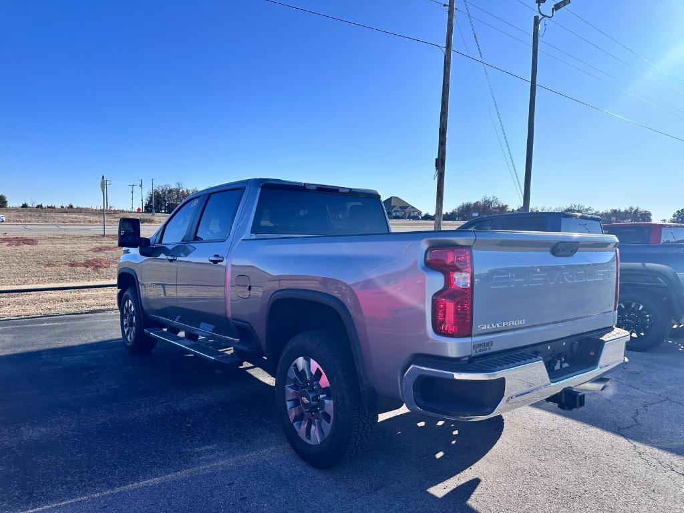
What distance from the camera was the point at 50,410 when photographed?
14.0ft

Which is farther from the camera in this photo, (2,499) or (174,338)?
(174,338)

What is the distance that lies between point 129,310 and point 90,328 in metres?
1.92

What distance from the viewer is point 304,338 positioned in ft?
10.8

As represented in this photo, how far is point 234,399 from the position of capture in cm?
462

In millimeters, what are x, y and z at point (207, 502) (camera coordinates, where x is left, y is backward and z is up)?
(786, -2820, -1438)

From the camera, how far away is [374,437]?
12.4 feet

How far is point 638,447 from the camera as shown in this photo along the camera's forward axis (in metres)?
3.62

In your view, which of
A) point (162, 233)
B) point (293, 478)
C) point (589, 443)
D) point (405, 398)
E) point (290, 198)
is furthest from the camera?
point (162, 233)

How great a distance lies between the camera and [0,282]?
11750mm

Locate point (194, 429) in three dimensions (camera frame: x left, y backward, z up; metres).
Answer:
(1.19, -3.87, -1.39)

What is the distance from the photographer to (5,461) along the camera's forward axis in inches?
130

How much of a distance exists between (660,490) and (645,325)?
407 cm

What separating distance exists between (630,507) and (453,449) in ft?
3.74

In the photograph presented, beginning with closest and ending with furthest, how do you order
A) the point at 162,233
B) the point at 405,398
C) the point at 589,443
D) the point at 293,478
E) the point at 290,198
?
the point at 405,398, the point at 293,478, the point at 589,443, the point at 290,198, the point at 162,233

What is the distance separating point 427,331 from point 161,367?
416 centimetres

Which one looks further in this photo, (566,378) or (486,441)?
(486,441)

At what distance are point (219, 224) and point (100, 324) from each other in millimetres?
4753

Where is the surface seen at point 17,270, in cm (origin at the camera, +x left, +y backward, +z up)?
(886, -1316, -37)

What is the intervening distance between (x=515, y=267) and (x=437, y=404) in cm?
90

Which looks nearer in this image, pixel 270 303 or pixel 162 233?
pixel 270 303

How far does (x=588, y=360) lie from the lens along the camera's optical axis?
332 centimetres

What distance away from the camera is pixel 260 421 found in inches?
160
